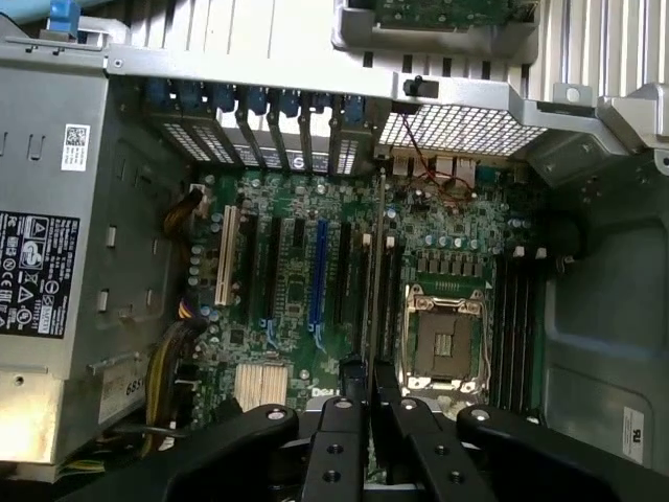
| range to the surface at <99, 64> | 22.1 centimetres |
| viewer distance to the surface at <124, 301> | 26.8 centimetres |
| sensor-to-surface at <141, 243> distance | 28.5 centimetres |
| viewer distance to the socket near <445, 340> | 36.6 centimetres |
| estimated 3D distance, the socket near <445, 340> to the surface at <363, 388> | 25.3 centimetres |
